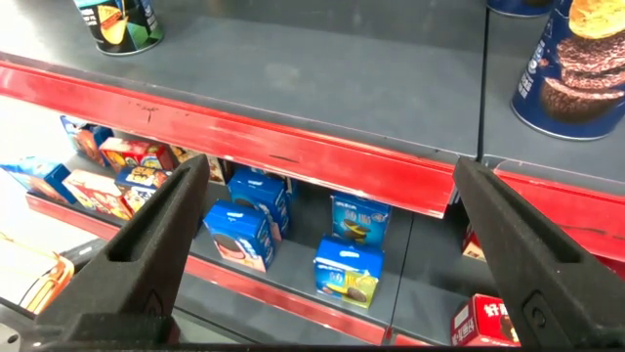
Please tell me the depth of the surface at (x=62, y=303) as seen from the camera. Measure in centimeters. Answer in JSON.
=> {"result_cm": 6.5}
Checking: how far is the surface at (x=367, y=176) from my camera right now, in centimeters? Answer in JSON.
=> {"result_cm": 24.4}
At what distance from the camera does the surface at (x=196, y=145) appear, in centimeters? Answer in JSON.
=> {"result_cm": 29.0}
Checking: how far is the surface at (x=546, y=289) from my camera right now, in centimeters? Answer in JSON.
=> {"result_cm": 7.5}
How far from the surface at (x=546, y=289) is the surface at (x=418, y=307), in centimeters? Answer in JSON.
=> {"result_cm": 53.0}
